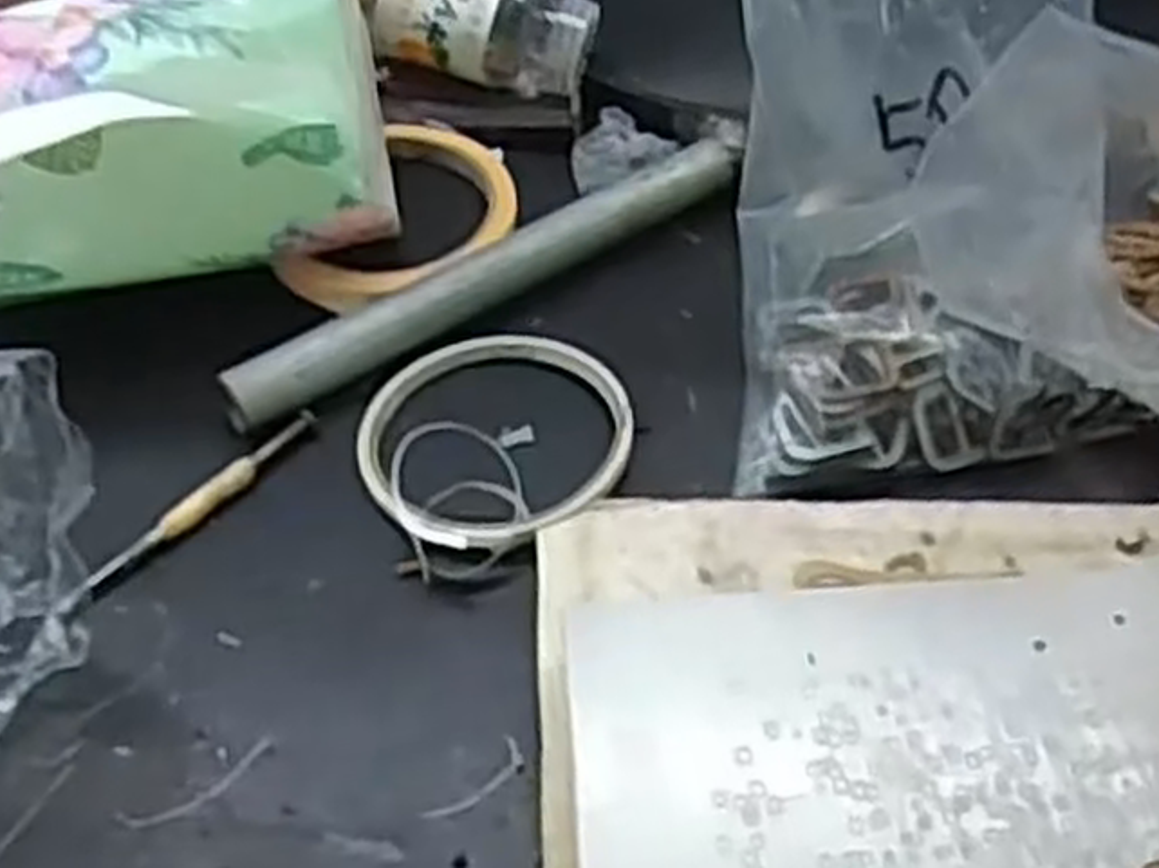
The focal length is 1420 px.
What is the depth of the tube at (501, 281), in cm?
49.1
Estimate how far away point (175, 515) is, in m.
0.419
